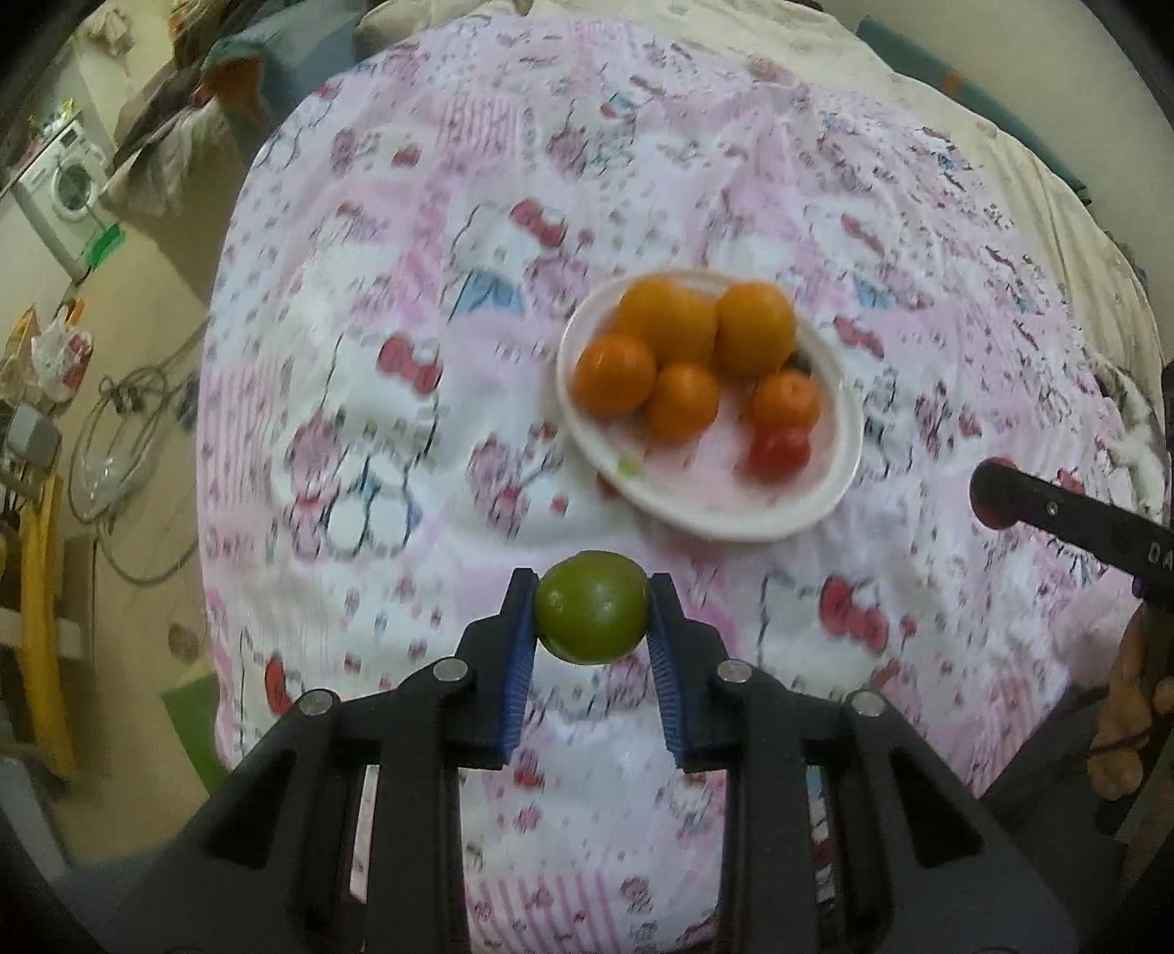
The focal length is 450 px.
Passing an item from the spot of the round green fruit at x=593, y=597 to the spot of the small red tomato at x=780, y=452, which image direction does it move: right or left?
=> right
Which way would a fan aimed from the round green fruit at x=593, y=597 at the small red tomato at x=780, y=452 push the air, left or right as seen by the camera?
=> right
